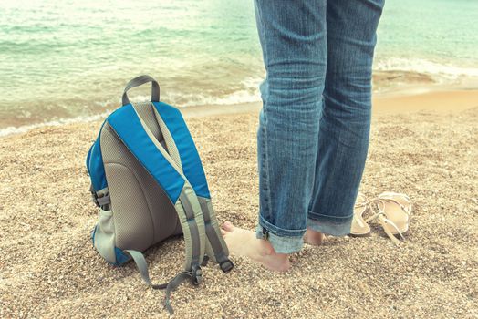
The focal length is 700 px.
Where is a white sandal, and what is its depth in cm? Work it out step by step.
Pixel: (391, 213)
Opposite edges: (384, 192), (400, 242)
Size in pixels = √((400 - 384)² + (242 - 192)²) = 52 px
Physical size ≈ 15.8 cm
Depth = focal length × physical size / size in pixels = 700 × 15.8 / 52 = 212.7 cm
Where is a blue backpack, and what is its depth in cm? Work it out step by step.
Pixel: (152, 189)
Opposite edges: (127, 85), (171, 311)
Size in pixels = √((171 - 127)² + (311 - 85)²) = 230 px
Physical size ≈ 59.1 cm
Depth = focal length × physical size / size in pixels = 700 × 59.1 / 230 = 179.9 cm
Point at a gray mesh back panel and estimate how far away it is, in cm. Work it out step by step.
Pixel: (135, 198)
Opposite edges: (104, 126), (154, 243)
Size in pixels = √((154 - 104)² + (243 - 126)²) = 127 px
Physical size ≈ 33.0 cm
Depth = focal length × physical size / size in pixels = 700 × 33.0 / 127 = 181.9 cm
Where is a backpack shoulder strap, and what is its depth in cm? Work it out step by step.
Pixel: (193, 177)
Opposite edges: (161, 102), (228, 270)
Size in pixels = √((228 - 161)² + (270 - 102)²) = 181 px
Physical size ≈ 47.0 cm
Depth = focal length × physical size / size in pixels = 700 × 47.0 / 181 = 181.8 cm
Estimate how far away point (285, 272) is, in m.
1.779
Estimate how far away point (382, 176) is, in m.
2.491
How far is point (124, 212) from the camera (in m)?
1.788
